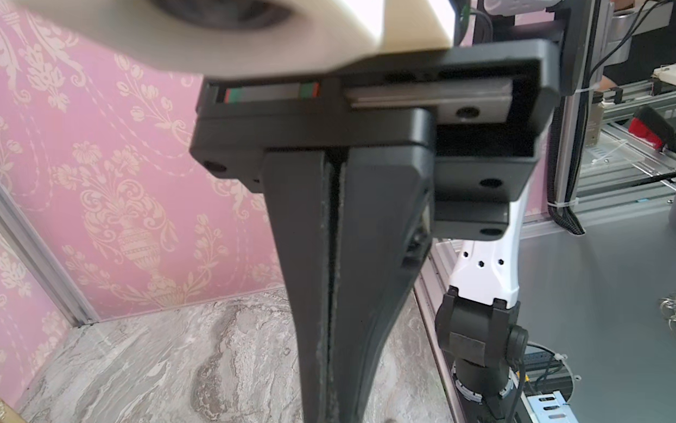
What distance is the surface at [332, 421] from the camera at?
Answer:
9.4cm.
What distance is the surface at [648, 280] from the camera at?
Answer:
55.3cm.
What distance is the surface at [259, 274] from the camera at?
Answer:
77.2cm.
